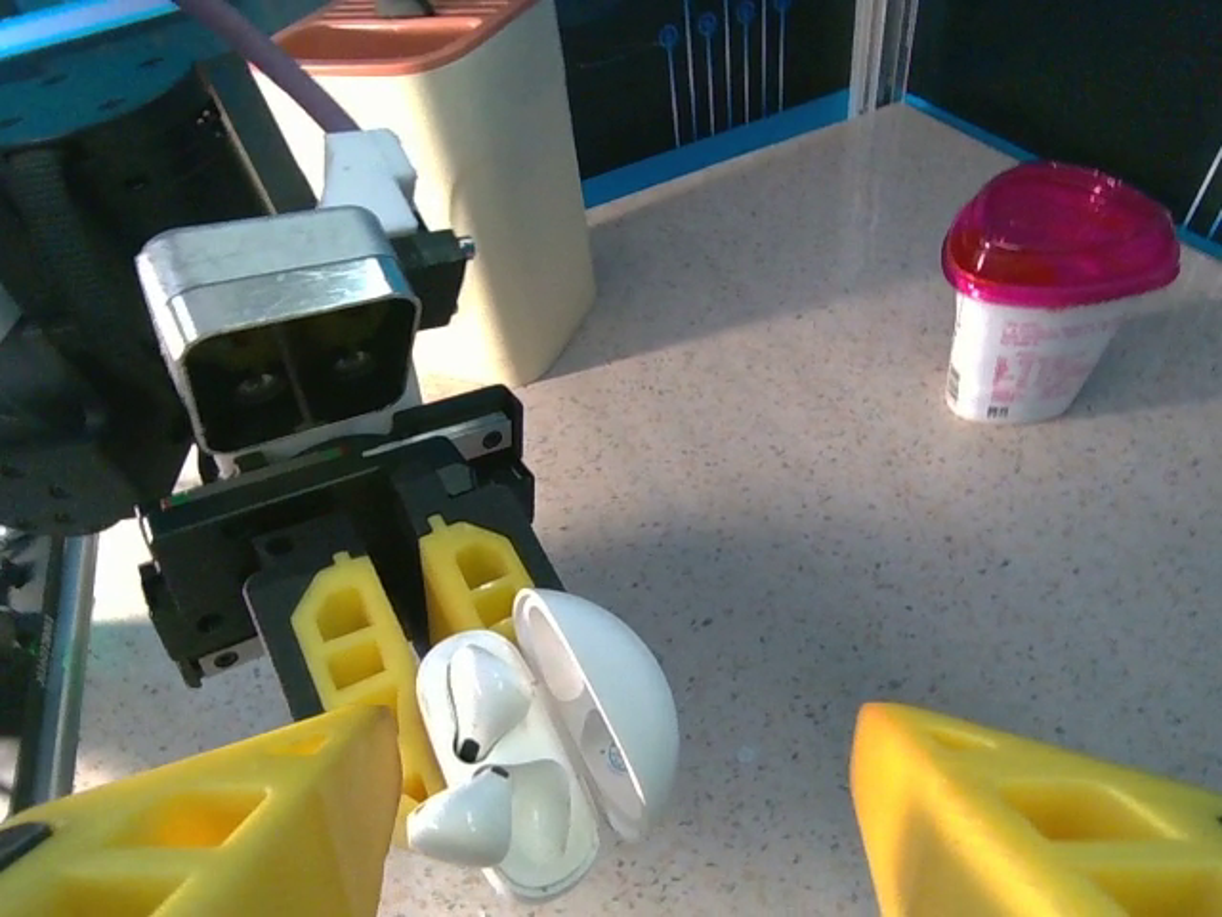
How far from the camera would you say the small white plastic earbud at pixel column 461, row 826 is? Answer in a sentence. From where the picture was taken, the small white plastic earbud at pixel column 461, row 826 is about 11.5 cm away.
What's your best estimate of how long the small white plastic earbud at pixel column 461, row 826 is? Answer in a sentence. End to end, the small white plastic earbud at pixel column 461, row 826 spans about 1.6 cm.
